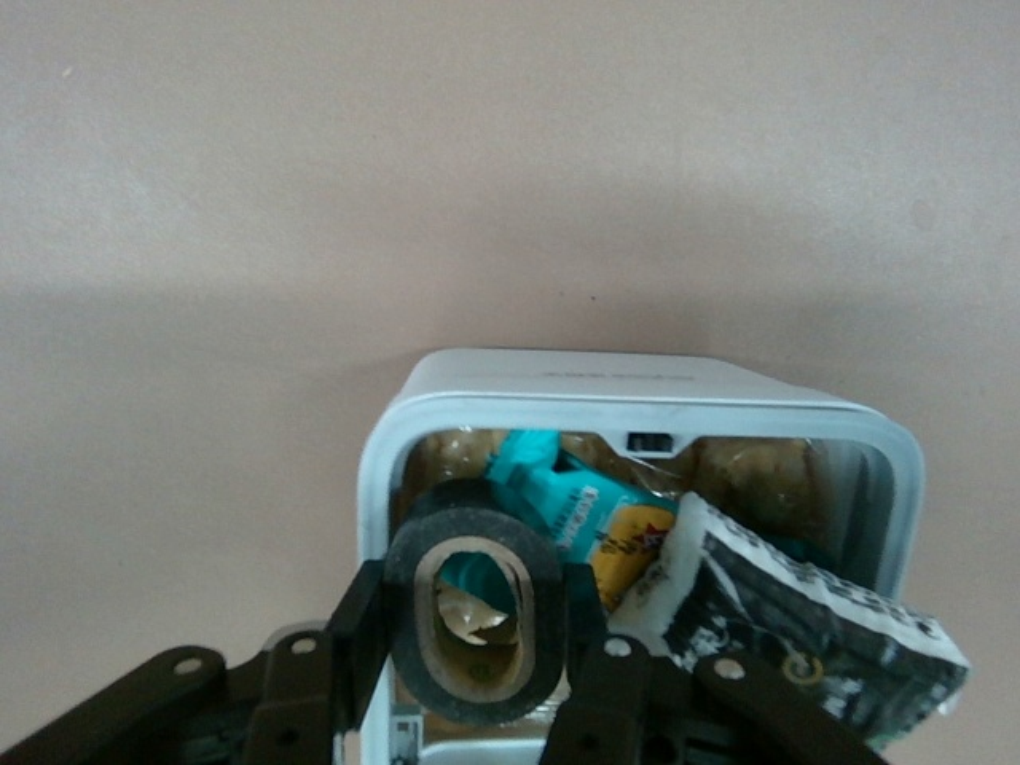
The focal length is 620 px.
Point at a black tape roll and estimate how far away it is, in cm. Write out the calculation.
Pixel: (469, 684)
Opposite edges: (465, 479), (484, 724)
Span in the image = sqrt((484 - 465)^2 + (724 - 479)^2) = 246 px
Actual span ≈ 6.0 cm
Depth = focal length * actual span / span in the image = 620 * 6.0 / 246 = 15.1 cm
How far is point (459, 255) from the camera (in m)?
0.257
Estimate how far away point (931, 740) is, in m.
0.325
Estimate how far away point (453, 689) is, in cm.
15.0
